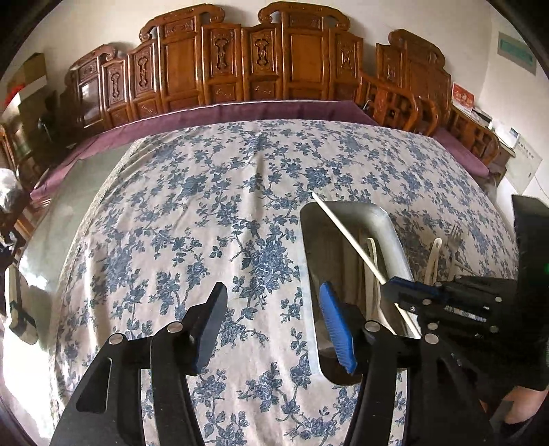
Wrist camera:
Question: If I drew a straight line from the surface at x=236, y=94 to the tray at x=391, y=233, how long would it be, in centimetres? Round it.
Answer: I'd say 114 centimetres.

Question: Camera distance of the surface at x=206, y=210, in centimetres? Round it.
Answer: The depth is 33 centimetres.

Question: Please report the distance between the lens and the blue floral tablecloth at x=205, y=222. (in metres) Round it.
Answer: Roughly 0.31 metres from the viewpoint.

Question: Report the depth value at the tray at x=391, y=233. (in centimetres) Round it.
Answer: The tray at x=391, y=233 sits about 24 centimetres away.

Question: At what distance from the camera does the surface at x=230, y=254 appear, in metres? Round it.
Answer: Approximately 0.28 metres.

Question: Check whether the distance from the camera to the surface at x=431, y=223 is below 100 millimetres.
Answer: No

